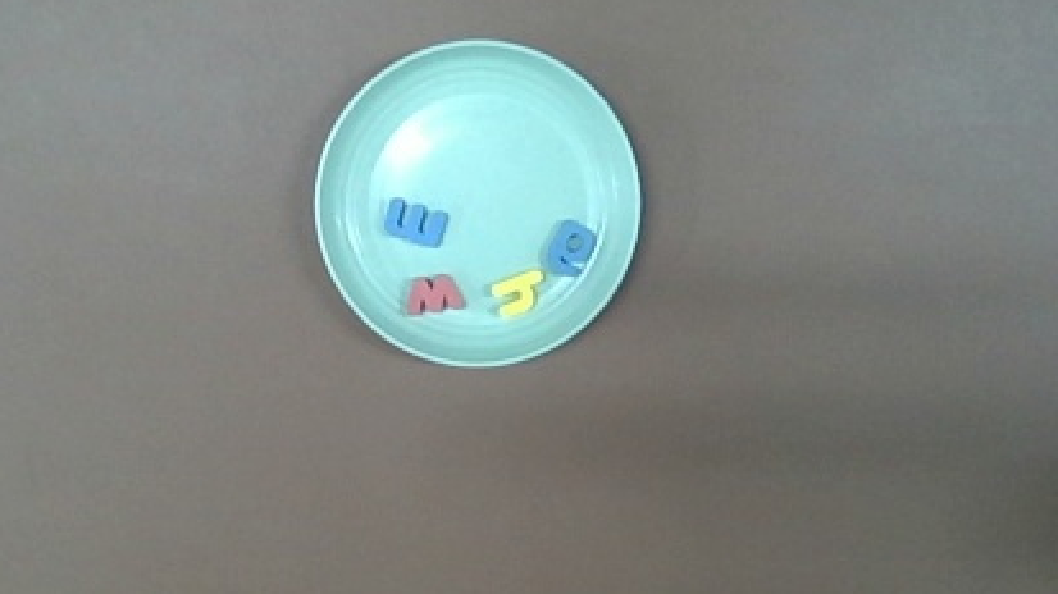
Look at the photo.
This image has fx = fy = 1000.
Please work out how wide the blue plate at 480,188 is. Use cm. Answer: About 20 centimetres.
